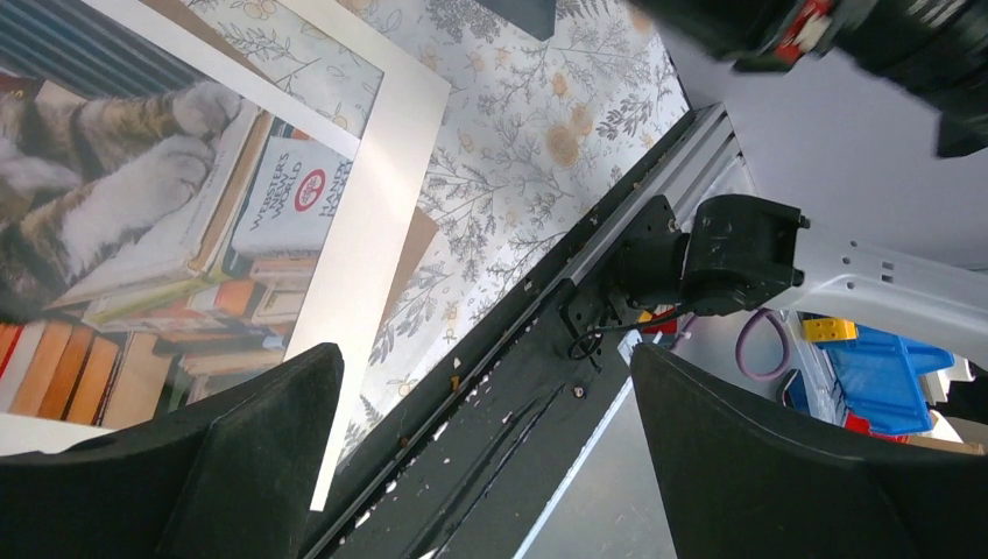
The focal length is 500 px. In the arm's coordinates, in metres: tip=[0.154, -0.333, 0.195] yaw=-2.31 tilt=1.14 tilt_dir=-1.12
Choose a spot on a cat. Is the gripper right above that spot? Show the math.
Cat: pixel (111, 156)
Going straight down, the gripper lands at: (292, 348)
Gap right in the image: about -0.092 m
Gap up in the image: about 0.092 m
Image right, in the arm's axes = (cos(yaw), sin(yaw)) = (cos(-2.31), sin(-2.31)) = (-0.674, -0.739)
Image up, in the arm's axes = (-sin(yaw), cos(yaw)) = (0.739, -0.674)
Move = gap right * image right + gap up * image up = -0.092 * (-0.674, -0.739) + 0.092 * (0.739, -0.674) = (0.130, 0.006) m
Target = tip + move = (0.154, -0.333) + (0.130, 0.006) = (0.284, -0.327) m
Distance to move = sqrt(0.130^2 + 0.006^2) = 0.130 m
Lined up (within 0.02 m)? 0.130 >= 0.02, so no
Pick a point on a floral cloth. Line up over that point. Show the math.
Floral cloth: pixel (564, 105)
Going straight down, the gripper lands at: (292, 348)
Gap right in the image: about 0.228 m
Gap up in the image: about 0.221 m
Image right, in the arm's axes = (cos(yaw), sin(yaw)) = (cos(-2.31), sin(-2.31)) = (-0.674, -0.739)
Image up, in the arm's axes = (-sin(yaw), cos(yaw)) = (0.739, -0.674)
Move = gap right * image right + gap up * image up = 0.228 * (-0.674, -0.739) + 0.221 * (0.739, -0.674) = (0.010, -0.317) m
Target = tip + move = (0.154, -0.333) + (0.010, -0.317) = (0.164, -0.650) m
Distance to move = sqrt(0.010^2 + (-0.317)^2) = 0.317 m
Lined up before the move (within 0.02 m)? 0.317 >= 0.02, so no
